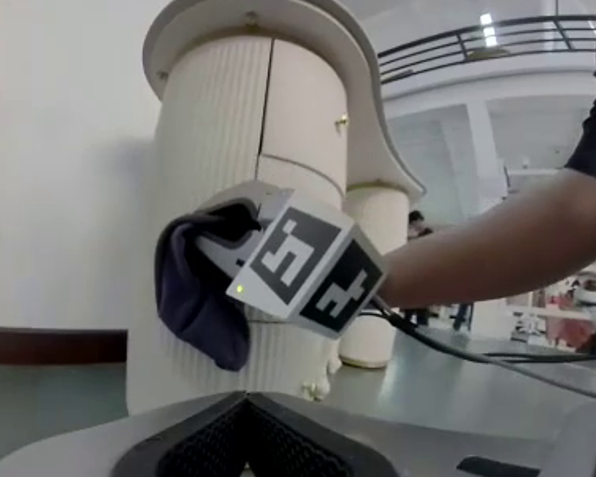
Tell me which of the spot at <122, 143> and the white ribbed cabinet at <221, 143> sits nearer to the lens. The white ribbed cabinet at <221, 143>.
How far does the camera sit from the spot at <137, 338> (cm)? 28.7 centimeters.
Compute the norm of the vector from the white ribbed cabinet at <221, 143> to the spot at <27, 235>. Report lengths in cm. 54.8 centimeters.
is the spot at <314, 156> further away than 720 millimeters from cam No.
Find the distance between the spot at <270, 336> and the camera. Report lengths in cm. 29.3 centimeters.
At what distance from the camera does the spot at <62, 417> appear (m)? 0.221 meters.
